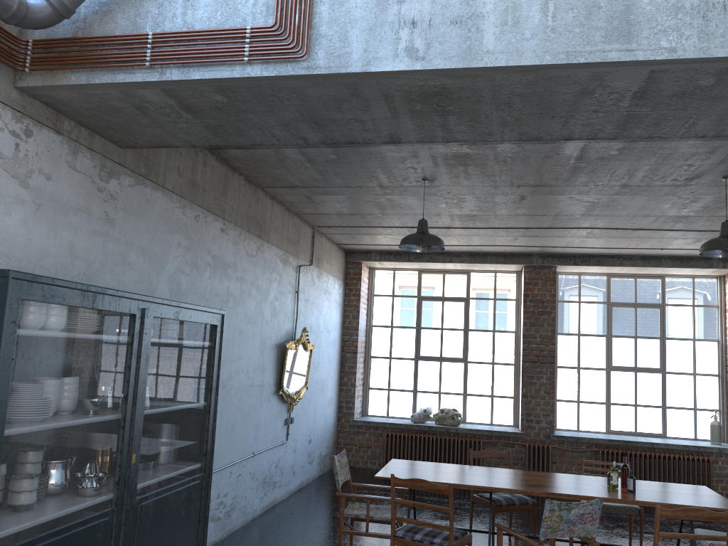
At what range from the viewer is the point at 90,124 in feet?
13.8

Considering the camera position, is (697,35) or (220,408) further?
(220,408)

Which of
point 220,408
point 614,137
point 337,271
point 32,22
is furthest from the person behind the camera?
point 337,271

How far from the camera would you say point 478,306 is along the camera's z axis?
1194 centimetres

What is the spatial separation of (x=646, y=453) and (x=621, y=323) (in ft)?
7.73

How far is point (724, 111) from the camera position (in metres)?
3.46

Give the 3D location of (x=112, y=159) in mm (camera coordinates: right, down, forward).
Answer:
(-1832, -827, 4596)

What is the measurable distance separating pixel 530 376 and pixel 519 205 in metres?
4.18

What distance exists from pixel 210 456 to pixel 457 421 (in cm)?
678

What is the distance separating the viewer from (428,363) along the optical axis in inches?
472

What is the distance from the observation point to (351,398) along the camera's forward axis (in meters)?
11.4

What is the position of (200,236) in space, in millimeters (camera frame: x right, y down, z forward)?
(-1552, -347, 5972)

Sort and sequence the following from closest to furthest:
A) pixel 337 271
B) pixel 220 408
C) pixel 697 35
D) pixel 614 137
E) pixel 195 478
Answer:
pixel 697 35
pixel 614 137
pixel 195 478
pixel 220 408
pixel 337 271

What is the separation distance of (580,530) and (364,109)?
138 inches

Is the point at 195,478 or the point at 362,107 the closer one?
the point at 362,107

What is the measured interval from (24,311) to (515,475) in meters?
4.83

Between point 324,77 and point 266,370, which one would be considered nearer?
point 324,77

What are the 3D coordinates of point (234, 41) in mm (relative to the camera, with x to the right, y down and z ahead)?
(-691, -1232, 3358)

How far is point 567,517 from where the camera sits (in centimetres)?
472

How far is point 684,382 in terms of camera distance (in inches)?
435

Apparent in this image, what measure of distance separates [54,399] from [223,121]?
6.32ft

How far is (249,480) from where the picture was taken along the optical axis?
7.33 meters

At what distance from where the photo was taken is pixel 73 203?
4187 millimetres
